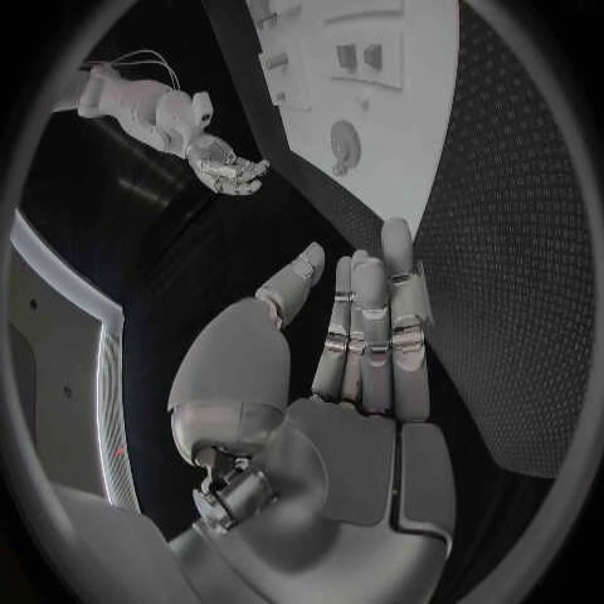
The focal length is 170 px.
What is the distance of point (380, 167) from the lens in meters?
0.193

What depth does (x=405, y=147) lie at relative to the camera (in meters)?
0.143

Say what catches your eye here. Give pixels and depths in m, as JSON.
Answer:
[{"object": "board", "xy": [403, 126], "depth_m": 0.129}, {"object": "disc", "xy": [342, 144], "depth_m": 0.204}]

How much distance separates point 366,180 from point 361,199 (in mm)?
38

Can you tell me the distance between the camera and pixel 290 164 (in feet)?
1.494

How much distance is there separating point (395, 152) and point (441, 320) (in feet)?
0.708

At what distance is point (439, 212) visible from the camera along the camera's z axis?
0.500 ft

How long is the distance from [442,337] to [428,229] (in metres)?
0.162

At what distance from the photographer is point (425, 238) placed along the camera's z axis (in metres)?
0.192

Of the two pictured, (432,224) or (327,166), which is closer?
(432,224)

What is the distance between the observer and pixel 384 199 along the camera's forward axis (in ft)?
0.725

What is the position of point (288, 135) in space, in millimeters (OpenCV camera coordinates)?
(-39, -333, 350)

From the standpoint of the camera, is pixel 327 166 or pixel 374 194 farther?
pixel 327 166

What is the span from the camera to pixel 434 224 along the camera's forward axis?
0.168 m

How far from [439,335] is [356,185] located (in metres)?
0.257

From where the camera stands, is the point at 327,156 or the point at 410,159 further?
the point at 327,156

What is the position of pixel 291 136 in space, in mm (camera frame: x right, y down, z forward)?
(-32, -325, 346)

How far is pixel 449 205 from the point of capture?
0.443ft
